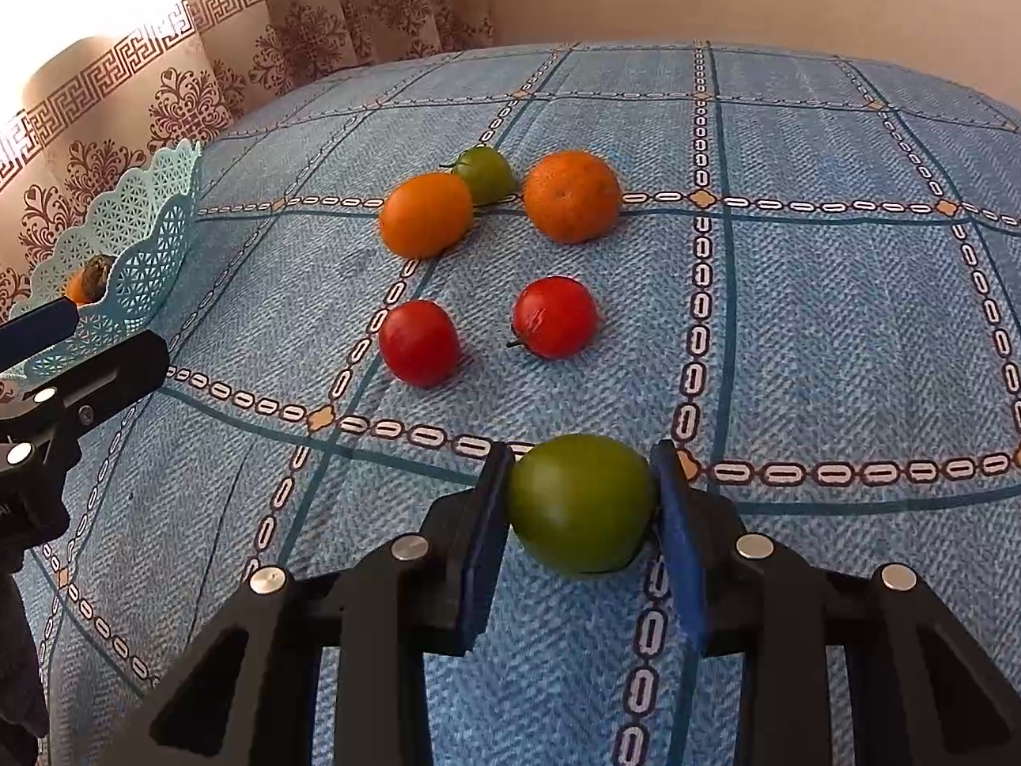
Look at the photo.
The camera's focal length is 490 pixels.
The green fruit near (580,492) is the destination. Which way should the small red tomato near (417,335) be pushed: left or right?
right
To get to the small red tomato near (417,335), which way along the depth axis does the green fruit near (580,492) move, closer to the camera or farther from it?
farther
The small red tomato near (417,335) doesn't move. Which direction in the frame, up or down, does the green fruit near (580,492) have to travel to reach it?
up
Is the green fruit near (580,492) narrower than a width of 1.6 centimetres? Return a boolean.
false
